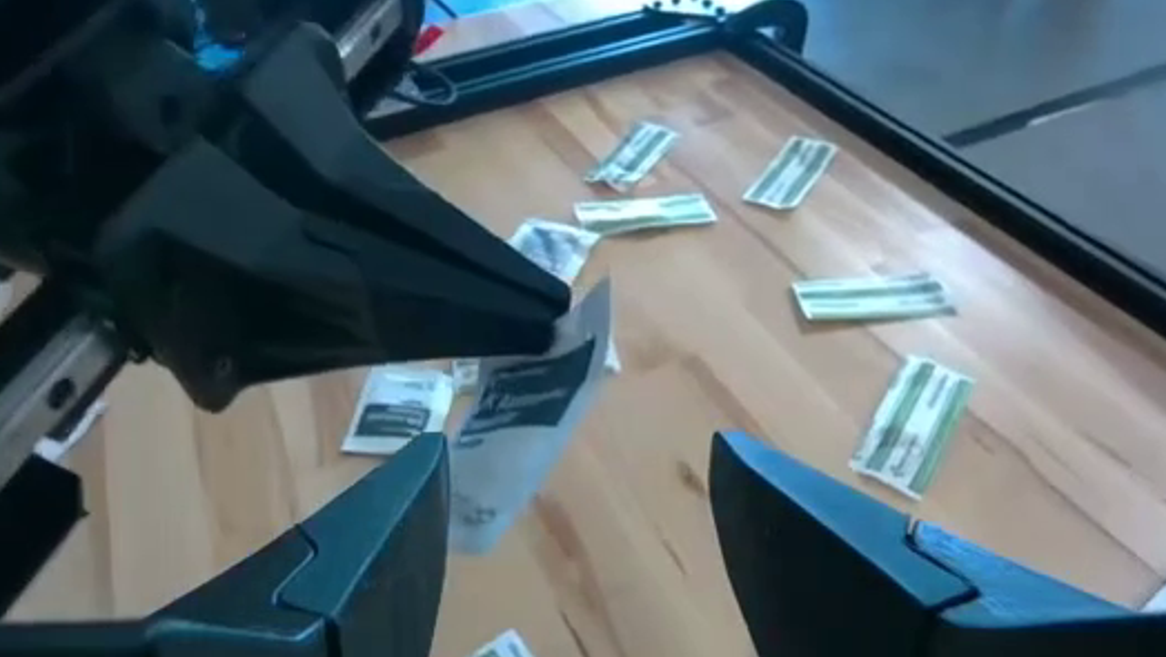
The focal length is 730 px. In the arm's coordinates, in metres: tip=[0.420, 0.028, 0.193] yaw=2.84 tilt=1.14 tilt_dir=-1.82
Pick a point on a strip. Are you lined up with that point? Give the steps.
Strip: pixel (924, 404)
Spot straight below the gripper: below the image
Offset right in the image ≈ 0.168 m
Offset up in the image ≈ 0.172 m
Image right, in the arm's axes = (cos(yaw), sin(yaw)) = (cos(2.84), sin(2.84)) = (-0.955, 0.297)
Image up, in the arm's axes = (-sin(yaw), cos(yaw)) = (-0.297, -0.955)
Move = offset right × image right + offset up × image up = 0.168 × (-0.955, 0.297) + 0.172 × (-0.297, -0.955) = (-0.212, -0.114) m
Target = tip + move = (0.420, 0.028) + (-0.212, -0.114) = (0.208, -0.086) m
Length of the move = √((-0.212)² + (-0.114)²) = 0.241 m
Lined up (within 0.02 m)? 0.241 ≥ 0.02, so no
